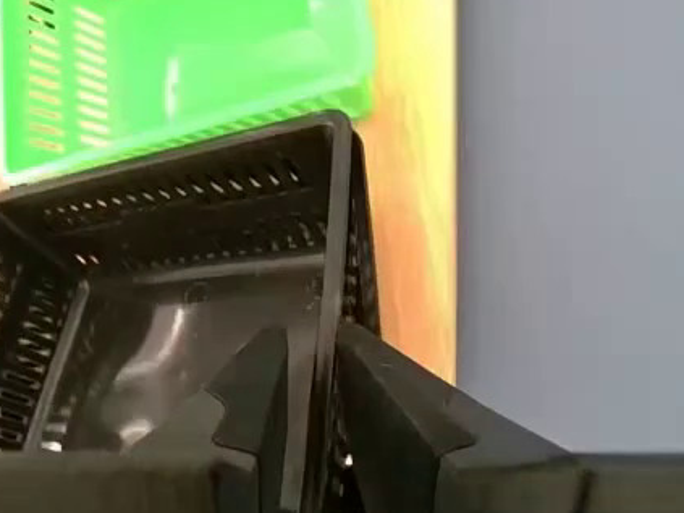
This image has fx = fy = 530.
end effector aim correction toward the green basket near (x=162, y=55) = 68 mm left; 64 mm up
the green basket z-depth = 289 mm
